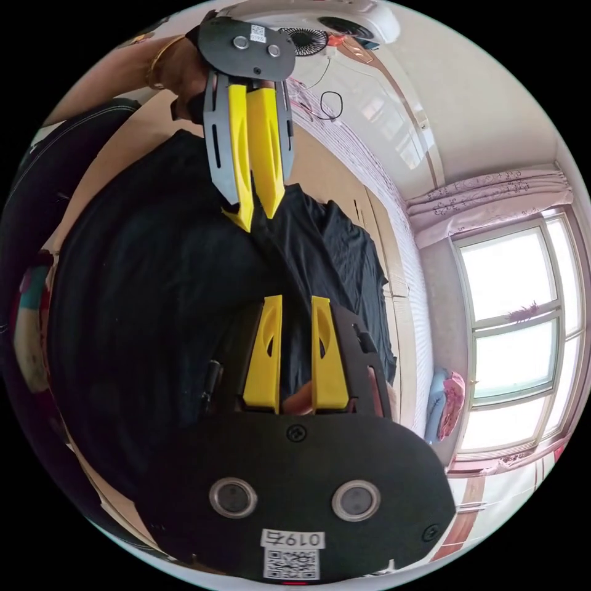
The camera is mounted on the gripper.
How far from the spot at pixel (326, 269) is the spot at pixel (229, 245) in centimeters? Reply in plain English.
Answer: 21.0 cm or so.
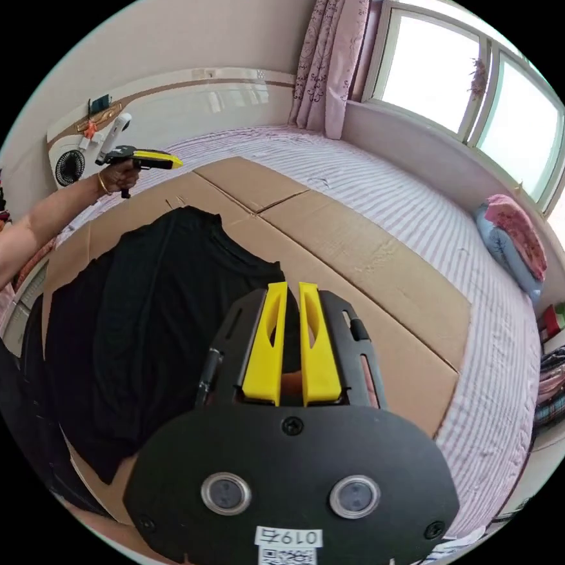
How far from the spot at pixel (158, 309) is the spot at pixel (295, 268) in centimeters? Reply in plain English.
Answer: 42.4 cm or so.
